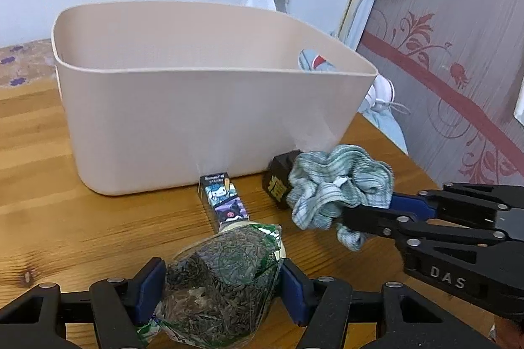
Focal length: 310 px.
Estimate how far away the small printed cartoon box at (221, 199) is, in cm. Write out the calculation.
Actual size ≈ 2.9 cm
Opposite edges: (204, 207), (237, 192)
Size in the image = √((237 − 204)² + (207 − 192)²) = 36 px
Distance from the camera = focal length × actual size ÷ size in the image = 310 × 2.9 ÷ 36 = 25.0 cm
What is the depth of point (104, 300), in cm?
8.6
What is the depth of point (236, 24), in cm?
37.0
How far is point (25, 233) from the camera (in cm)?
20.7
